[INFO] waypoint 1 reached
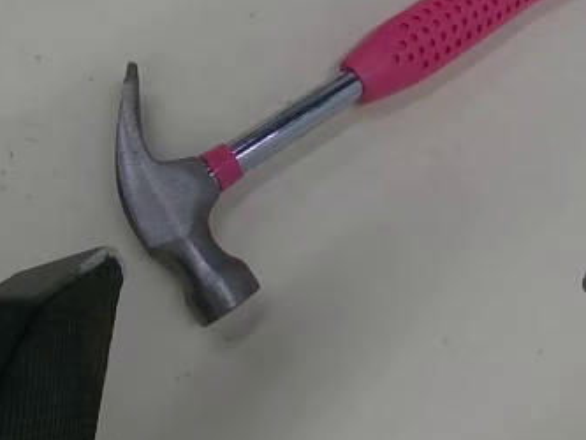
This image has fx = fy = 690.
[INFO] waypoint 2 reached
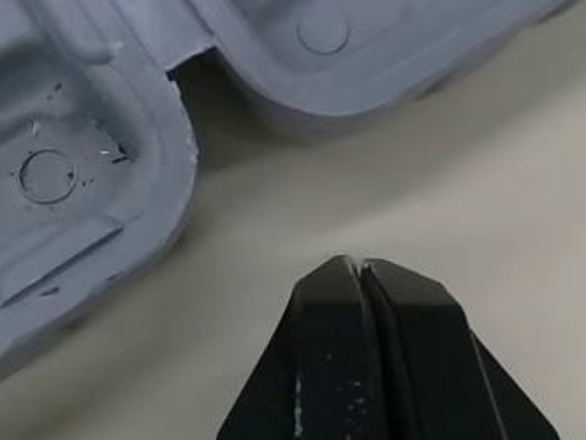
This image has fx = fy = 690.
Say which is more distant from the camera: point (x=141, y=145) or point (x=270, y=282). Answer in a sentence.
Out of point (x=141, y=145) and point (x=270, y=282), the one further from the camera is point (x=270, y=282).
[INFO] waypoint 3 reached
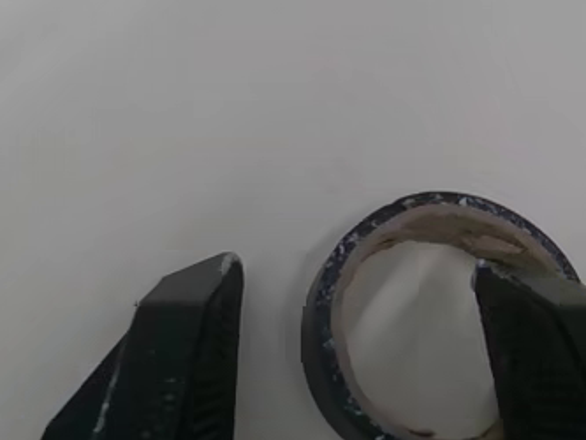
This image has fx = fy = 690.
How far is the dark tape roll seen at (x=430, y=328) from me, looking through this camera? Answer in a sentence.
Seen from the camera, the dark tape roll seen at (x=430, y=328) lies at a depth of 10.8 cm.
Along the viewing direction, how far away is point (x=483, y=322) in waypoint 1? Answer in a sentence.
By my estimate, point (x=483, y=322) in waypoint 1 is 21.8 cm from the camera.
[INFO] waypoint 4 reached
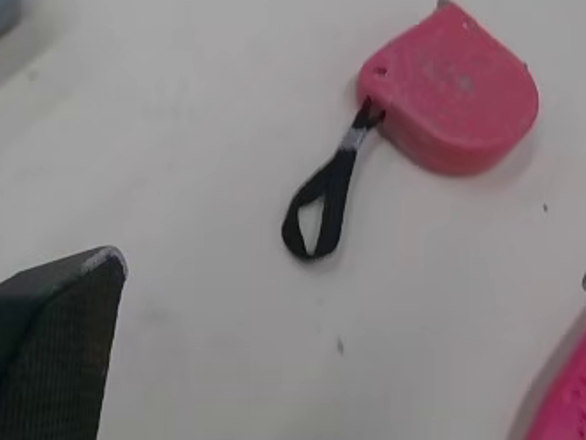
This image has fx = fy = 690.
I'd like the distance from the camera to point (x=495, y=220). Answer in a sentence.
From where the picture was taken, point (x=495, y=220) is about 23.0 cm away.
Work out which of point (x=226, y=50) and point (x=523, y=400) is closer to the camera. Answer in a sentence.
Between point (x=226, y=50) and point (x=523, y=400), the one closer to the camera is point (x=523, y=400).
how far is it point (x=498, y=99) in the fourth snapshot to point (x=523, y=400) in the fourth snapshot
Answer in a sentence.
Point (x=498, y=99) in the fourth snapshot and point (x=523, y=400) in the fourth snapshot sit about 10.1 cm from each other.
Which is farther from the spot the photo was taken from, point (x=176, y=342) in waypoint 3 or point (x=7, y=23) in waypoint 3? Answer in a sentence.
Of point (x=176, y=342) in waypoint 3 and point (x=7, y=23) in waypoint 3, the one farther from the camera is point (x=7, y=23) in waypoint 3.
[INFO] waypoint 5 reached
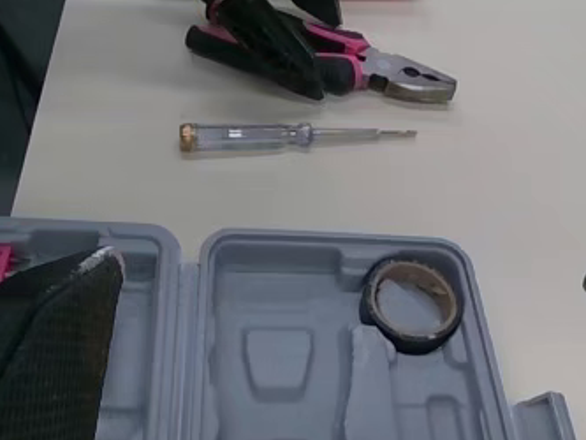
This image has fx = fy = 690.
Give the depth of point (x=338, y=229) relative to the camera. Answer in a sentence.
The distance from the camera to point (x=338, y=229) is 33.0 cm.
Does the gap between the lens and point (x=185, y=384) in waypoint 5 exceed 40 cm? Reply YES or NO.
NO
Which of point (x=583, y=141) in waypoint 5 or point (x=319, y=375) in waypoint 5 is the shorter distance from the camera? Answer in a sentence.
Of point (x=583, y=141) in waypoint 5 and point (x=319, y=375) in waypoint 5, the camera is closer to point (x=319, y=375) in waypoint 5.
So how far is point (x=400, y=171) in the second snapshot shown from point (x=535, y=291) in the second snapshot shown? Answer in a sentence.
Measured in 3D, the distance from point (x=400, y=171) in the second snapshot shown to point (x=535, y=291) in the second snapshot shown is 2.8 cm.
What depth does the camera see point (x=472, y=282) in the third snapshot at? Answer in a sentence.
Seen from the camera, point (x=472, y=282) in the third snapshot lies at a depth of 10.7 cm.
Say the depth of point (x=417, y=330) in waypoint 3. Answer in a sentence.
Relative to the camera, point (x=417, y=330) in waypoint 3 sits at a depth of 10.7 cm.
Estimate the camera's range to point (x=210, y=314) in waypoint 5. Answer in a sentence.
The camera sees point (x=210, y=314) in waypoint 5 at a depth of 27.3 cm.
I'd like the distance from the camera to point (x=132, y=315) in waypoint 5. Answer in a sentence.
Point (x=132, y=315) in waypoint 5 lies at roughly 28.0 cm from the camera.
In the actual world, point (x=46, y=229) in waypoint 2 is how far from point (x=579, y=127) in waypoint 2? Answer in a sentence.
The vector from point (x=46, y=229) in waypoint 2 to point (x=579, y=127) in waypoint 2 has a length of 8.6 cm.
